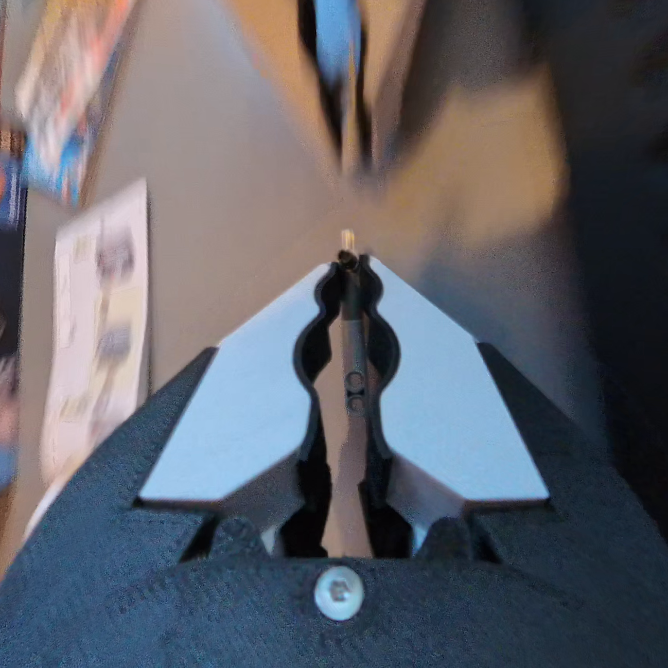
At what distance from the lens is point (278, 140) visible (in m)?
0.185

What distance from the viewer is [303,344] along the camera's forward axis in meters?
0.097

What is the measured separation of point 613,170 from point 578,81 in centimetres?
2.6

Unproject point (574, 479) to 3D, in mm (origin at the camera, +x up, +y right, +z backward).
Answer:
(-23, 39, -67)

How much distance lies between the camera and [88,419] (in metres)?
0.267

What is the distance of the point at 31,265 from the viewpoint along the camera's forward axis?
355 millimetres

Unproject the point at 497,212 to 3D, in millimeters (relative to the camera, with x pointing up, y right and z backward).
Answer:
(39, 52, -126)

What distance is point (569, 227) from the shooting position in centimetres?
11.3

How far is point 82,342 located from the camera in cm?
28.8

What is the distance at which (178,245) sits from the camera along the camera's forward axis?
0.228m

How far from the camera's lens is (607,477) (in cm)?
6.7

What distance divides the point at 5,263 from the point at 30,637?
0.391 metres

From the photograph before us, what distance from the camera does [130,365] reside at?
0.245 metres

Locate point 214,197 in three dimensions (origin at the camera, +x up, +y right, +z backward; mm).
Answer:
(72, -61, -211)
